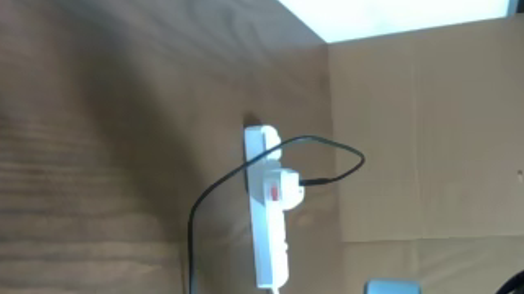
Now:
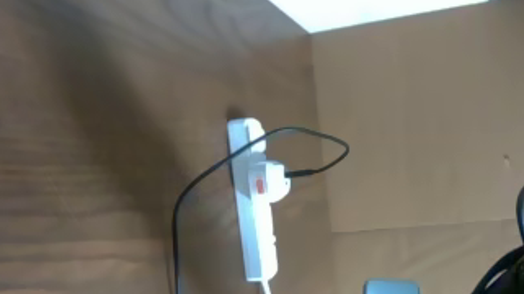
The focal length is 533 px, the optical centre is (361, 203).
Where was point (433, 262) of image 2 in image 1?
[443, 275]
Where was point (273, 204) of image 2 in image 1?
[286, 212]
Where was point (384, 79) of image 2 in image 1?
[399, 90]
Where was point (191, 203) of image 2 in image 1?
[207, 208]
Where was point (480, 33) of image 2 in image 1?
[497, 48]
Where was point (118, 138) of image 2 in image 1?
[138, 141]
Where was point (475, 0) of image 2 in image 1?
[493, 15]
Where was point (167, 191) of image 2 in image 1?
[183, 196]
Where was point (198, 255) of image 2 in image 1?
[211, 260]
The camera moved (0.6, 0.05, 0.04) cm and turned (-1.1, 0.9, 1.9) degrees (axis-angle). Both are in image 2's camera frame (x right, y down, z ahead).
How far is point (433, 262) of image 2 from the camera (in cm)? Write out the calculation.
Match in image 1: (443, 275)
Lens distortion: small
With the camera's turn undone = (443, 275) rotated by (1.1, -0.9, -1.9) degrees = (436, 262)
Disparity in x = 436 − 433 = 3 px, too small to triangulate
Depth by eye ≈ 107.2 cm
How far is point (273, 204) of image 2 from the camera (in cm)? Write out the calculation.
Match in image 1: (286, 212)
Lens distortion: small
With the camera's turn undone = (286, 212) rotated by (1.1, -0.9, -1.9) degrees = (278, 204)
Disparity in x = 278 − 273 = 5 px, too small to triangulate
Depth by eye ≈ 80.2 cm
